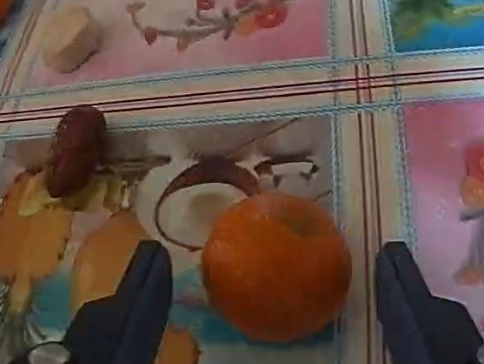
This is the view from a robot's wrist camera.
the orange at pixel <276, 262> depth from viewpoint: 0.109 meters
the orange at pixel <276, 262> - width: 0.033 meters
